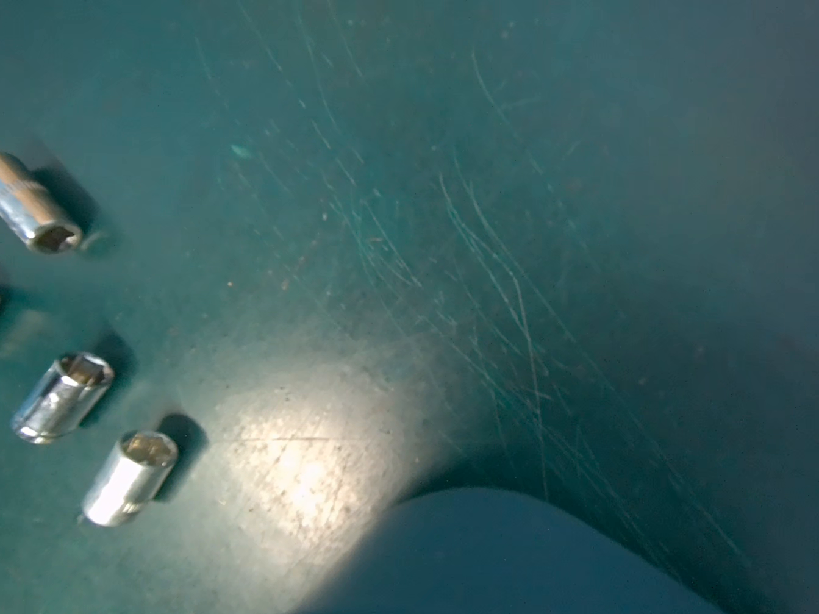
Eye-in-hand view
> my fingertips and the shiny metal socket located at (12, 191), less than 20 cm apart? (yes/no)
Yes
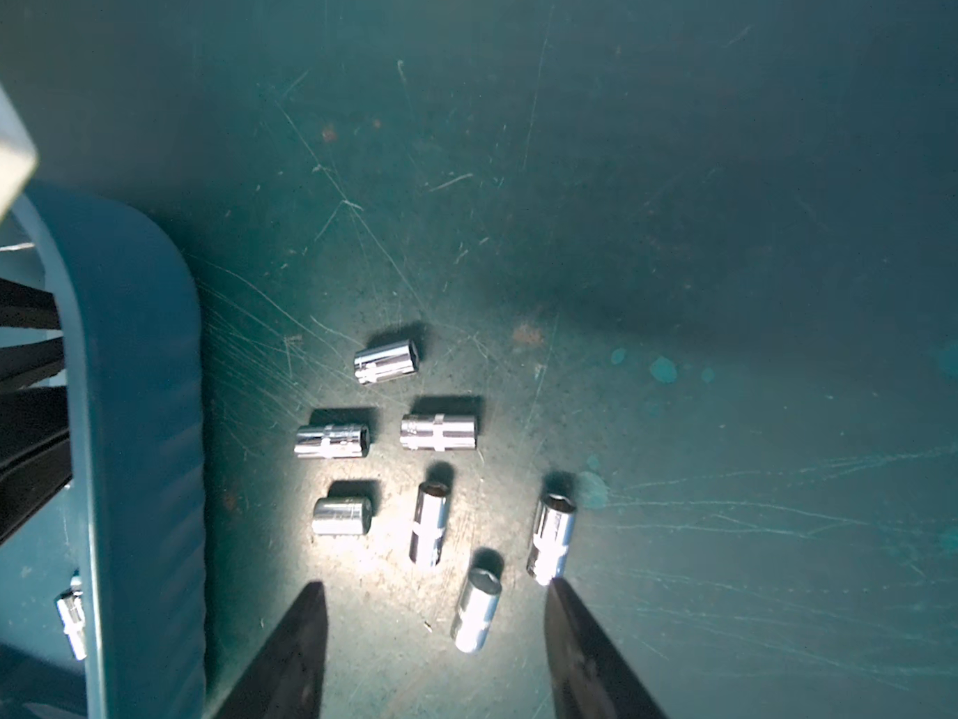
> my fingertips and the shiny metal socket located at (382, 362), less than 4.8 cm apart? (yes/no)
No
